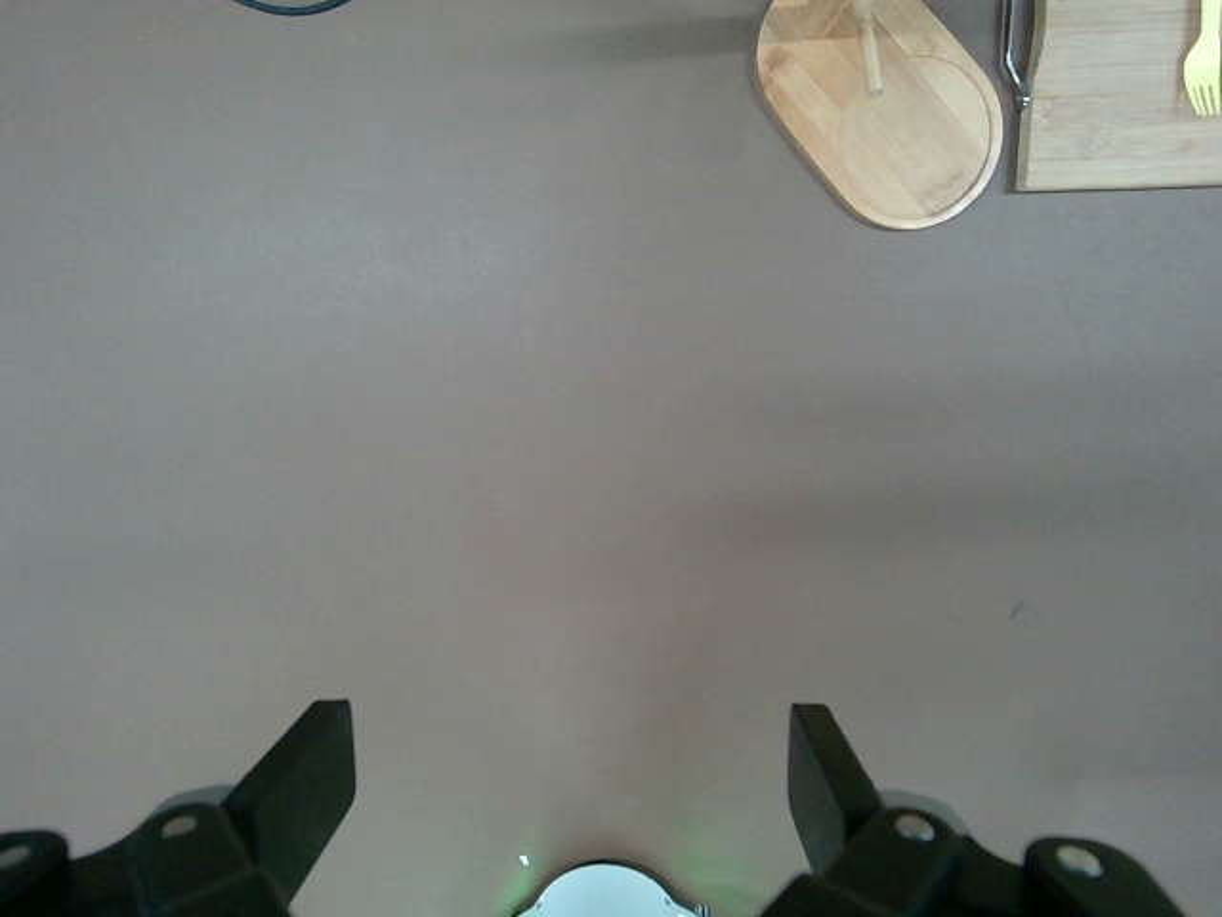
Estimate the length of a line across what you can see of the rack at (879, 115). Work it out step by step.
Physical size ≈ 14.0 cm
Edges: (804, 158), (951, 37)
Size in the image = √((951 - 804)² + (158 - 37)²) = 190 px
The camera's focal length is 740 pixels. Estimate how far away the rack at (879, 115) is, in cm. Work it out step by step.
Depth = focal length × physical size / size in the image = 740 × 14.0 / 190 = 54.5 cm
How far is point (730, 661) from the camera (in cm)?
67.7
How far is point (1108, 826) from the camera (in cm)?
70.7
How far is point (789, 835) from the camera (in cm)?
71.4
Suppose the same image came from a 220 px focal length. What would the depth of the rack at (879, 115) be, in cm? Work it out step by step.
Depth = focal length × physical size / size in the image = 220 × 14.0 / 190 = 16.2 cm
